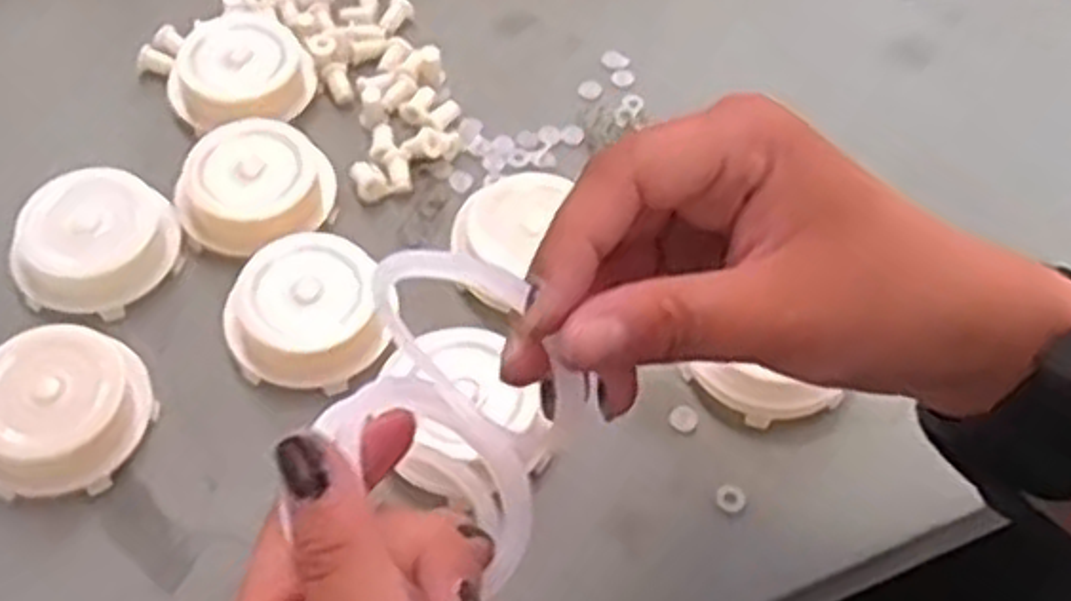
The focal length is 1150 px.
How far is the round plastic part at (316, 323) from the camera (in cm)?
39.4
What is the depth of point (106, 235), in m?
0.39
